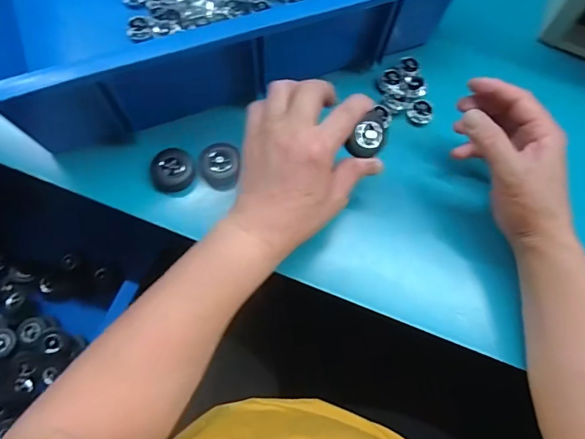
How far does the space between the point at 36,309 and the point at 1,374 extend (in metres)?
0.082

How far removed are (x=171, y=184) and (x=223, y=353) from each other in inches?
9.58

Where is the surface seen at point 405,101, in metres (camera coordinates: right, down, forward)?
(0.114, -0.118, 0.421)

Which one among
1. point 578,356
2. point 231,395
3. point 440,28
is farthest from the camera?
point 231,395

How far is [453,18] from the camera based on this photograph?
0.451 m

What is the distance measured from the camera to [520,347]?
1.152ft

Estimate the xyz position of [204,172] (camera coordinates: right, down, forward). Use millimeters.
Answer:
(-81, -44, 392)

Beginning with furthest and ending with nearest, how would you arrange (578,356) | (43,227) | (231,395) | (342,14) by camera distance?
(43,227), (231,395), (342,14), (578,356)

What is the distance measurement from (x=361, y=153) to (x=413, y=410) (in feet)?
1.139

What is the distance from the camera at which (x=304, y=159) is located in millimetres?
297

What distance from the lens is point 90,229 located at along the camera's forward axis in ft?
1.918

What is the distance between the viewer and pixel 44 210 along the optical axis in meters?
0.583

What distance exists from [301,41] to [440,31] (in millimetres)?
167

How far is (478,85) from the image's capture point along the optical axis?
34.5 cm

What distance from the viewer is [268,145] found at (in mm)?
307

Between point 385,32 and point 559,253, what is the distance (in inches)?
9.60

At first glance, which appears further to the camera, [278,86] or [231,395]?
[231,395]

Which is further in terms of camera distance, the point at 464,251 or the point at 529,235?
the point at 464,251

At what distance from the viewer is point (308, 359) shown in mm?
558

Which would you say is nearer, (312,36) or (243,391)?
(312,36)

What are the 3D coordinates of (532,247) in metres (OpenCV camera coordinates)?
(0.184, 0.021, 0.325)

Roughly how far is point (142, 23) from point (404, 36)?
276 mm

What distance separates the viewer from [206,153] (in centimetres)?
39.0
